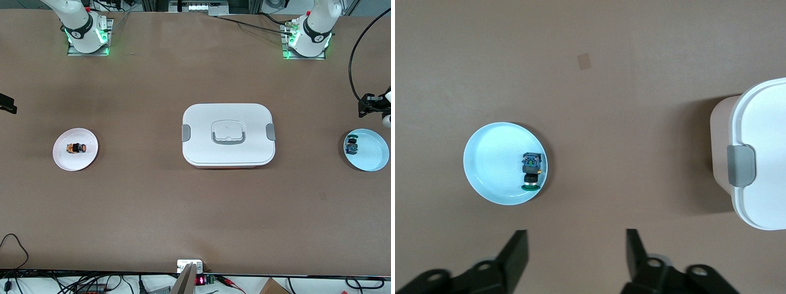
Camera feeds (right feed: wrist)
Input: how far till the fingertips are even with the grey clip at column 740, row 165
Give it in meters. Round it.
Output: Looks like 0.20 m.
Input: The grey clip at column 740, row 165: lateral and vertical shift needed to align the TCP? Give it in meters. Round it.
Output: Move 0.24 m to the right and 0.02 m up to align with the grey clip at column 740, row 165.
